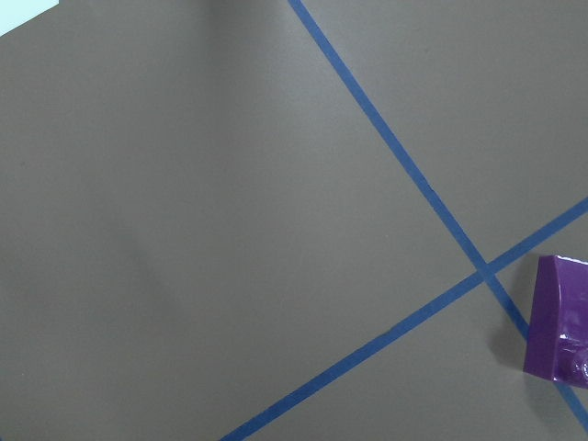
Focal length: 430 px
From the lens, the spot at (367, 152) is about 14.4 inches away.
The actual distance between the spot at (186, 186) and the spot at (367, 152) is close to 6.2 inches.
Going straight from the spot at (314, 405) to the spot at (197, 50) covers 12.5 inches.
